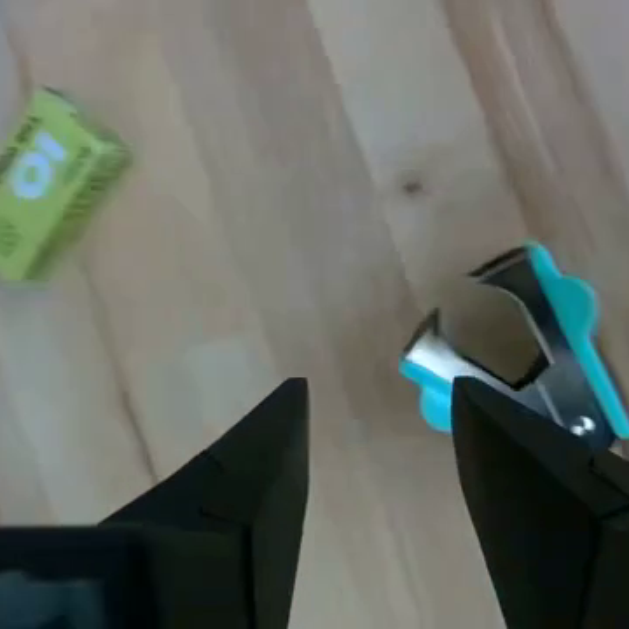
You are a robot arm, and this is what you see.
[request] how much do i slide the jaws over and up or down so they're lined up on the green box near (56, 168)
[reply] Move 89 millimetres left and 38 millimetres up to align with the green box near (56, 168).
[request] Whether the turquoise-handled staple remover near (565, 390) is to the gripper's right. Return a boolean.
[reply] true
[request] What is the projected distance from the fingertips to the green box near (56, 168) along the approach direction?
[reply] 65 millimetres from the fingertips.
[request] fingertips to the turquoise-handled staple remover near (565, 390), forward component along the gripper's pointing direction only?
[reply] About 15 millimetres.
